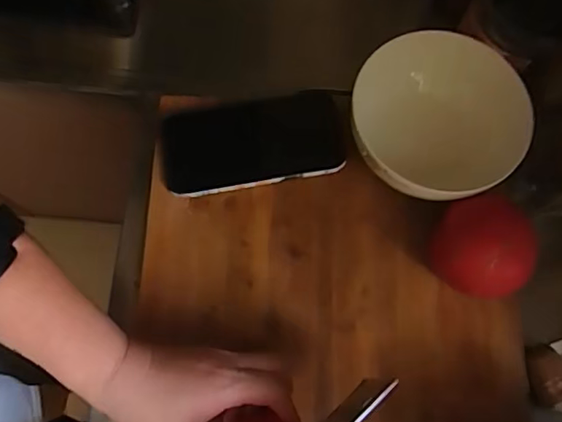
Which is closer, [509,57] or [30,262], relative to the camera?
[30,262]

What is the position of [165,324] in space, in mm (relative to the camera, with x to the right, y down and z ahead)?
(-99, 97, 453)

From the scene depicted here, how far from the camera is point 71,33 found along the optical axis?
55.8cm

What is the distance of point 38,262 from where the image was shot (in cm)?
32.8

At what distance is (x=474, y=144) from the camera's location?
1.577 ft

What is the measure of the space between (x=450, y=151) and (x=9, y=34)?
0.460 m

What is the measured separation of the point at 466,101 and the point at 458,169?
6.2cm

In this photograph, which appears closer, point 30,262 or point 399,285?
point 30,262

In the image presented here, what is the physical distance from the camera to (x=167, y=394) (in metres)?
0.340

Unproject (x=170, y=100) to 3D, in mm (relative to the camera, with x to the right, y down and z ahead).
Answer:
(-106, -106, 508)

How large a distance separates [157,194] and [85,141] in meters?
0.304

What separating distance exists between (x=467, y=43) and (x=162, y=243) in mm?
317

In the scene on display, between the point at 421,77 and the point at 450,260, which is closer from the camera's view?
the point at 450,260

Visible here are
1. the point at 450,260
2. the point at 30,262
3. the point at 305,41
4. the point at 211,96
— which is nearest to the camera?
the point at 30,262

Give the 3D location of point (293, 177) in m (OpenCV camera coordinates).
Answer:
(0.011, -0.031, 0.486)

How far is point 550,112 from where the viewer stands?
511 mm

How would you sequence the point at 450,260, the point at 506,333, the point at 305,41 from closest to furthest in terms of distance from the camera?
1. the point at 450,260
2. the point at 506,333
3. the point at 305,41

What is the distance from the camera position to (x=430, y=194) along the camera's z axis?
1.396 ft

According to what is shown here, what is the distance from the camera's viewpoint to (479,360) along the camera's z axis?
442 mm

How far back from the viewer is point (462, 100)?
0.472 metres

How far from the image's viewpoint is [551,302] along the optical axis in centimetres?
53.6

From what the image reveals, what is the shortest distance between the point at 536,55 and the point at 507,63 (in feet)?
0.074

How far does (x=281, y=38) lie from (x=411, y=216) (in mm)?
302
